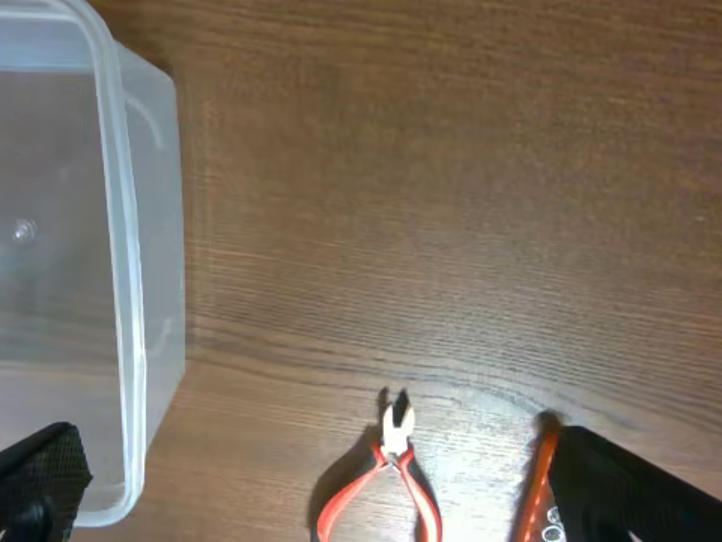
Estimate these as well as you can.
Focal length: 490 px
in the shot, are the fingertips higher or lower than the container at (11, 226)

The fingertips are lower in the shot.

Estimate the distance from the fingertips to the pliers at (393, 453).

The gap is 0.202 m.

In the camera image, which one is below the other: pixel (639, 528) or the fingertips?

In the camera image, pixel (639, 528) is below the fingertips.

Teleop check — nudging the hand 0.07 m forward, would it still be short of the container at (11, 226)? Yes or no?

Yes.

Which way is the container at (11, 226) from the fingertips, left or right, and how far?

From here, 0.162 m left.

